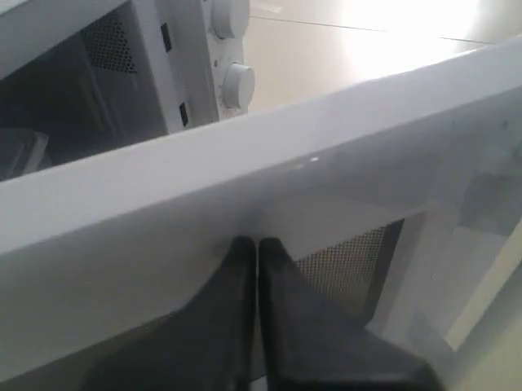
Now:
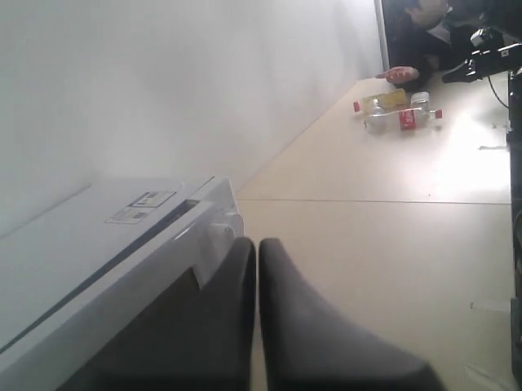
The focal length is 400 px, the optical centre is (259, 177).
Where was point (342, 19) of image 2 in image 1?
out of view
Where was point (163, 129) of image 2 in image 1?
out of view
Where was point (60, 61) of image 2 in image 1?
out of view
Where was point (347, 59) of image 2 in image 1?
out of view
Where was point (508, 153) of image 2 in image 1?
out of view
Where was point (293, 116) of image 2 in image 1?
out of view
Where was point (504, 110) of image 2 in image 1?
out of view
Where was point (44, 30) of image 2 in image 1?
out of view
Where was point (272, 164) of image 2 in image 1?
out of view
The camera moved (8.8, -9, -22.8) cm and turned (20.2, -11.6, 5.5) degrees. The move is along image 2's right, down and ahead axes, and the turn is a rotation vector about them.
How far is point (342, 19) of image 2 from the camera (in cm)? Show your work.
Same point in image 1: out of view, so can't triangulate
Estimated depth: about 178.7 cm
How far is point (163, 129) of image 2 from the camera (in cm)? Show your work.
Same point in image 1: out of view, so can't triangulate
Estimated depth: about 91.0 cm
